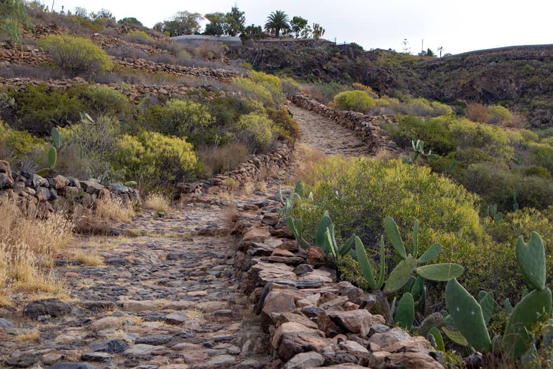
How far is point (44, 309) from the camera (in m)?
3.68
